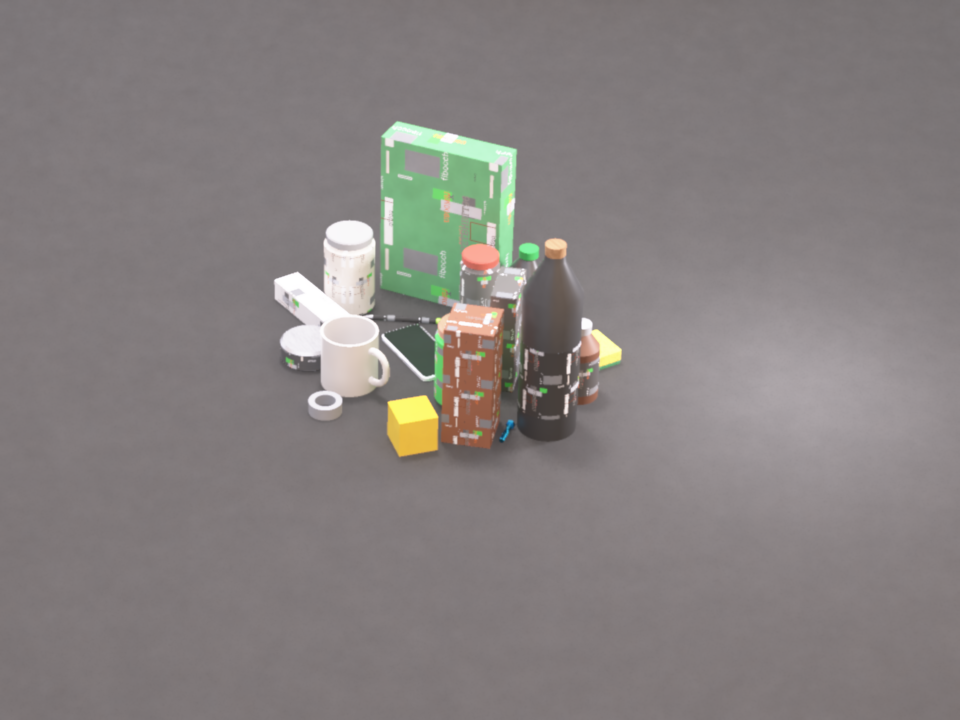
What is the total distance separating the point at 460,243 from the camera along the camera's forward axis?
374.8cm

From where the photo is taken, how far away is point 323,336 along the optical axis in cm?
356.8

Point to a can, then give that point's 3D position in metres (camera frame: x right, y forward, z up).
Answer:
(302, 348), at (-0.270, 3.641, 0.018)

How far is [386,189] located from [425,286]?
17.4cm

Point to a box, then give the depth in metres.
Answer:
[512, 307], 3.537 metres

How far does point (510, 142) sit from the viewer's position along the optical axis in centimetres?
428.7

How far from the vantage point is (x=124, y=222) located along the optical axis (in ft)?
13.163

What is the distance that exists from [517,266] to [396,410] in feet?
1.179

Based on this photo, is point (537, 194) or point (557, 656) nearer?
point (557, 656)

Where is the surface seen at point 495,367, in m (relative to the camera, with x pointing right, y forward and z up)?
(0.022, 3.441, -0.011)

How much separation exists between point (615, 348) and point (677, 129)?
791mm

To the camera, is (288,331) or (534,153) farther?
(534,153)

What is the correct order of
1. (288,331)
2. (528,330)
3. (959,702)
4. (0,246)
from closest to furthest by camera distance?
1. (959,702)
2. (528,330)
3. (288,331)
4. (0,246)

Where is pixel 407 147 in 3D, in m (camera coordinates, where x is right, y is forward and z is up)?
(-0.112, 3.697, 0.328)

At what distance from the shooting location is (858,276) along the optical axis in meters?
3.933

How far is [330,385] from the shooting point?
141.65 inches

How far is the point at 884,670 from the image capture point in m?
3.107

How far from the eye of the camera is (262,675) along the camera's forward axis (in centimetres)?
306.4

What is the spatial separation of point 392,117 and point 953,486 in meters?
1.384
